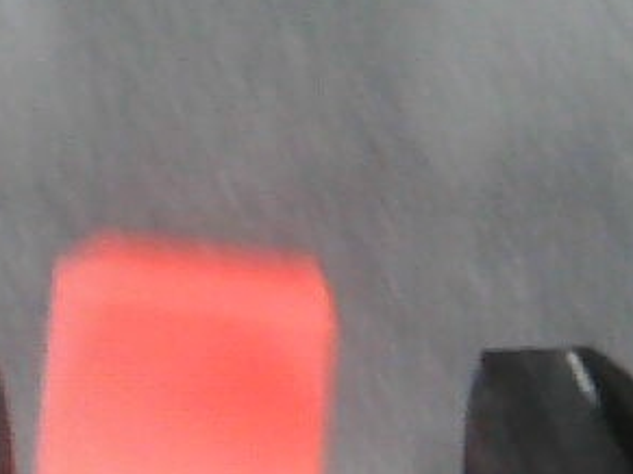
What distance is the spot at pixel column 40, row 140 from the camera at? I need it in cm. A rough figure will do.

Depth: 17cm.

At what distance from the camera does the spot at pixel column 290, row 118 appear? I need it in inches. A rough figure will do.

7in.

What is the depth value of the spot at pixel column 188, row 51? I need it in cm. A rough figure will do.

16cm or so.

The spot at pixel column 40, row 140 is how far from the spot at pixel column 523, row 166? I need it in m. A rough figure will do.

Roughly 0.08m.

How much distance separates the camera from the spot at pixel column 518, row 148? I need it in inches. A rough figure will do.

That's 7in.

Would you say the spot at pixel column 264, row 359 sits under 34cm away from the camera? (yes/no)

Yes

